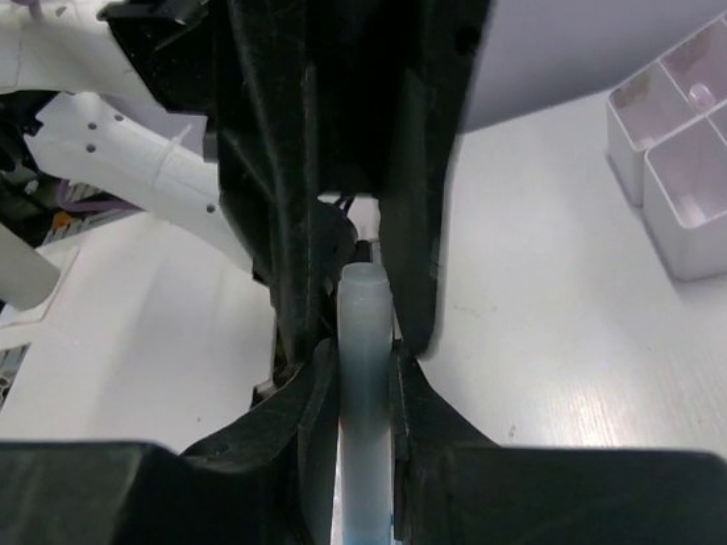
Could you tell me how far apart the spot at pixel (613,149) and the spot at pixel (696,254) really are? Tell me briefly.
Roughly 6.7 inches in a straight line.
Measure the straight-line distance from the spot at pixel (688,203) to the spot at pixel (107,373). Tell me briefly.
About 25.4 inches.
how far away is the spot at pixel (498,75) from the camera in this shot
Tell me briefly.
Approximately 25.1 inches.
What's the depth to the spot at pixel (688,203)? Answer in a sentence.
I'd say 18.0 inches.
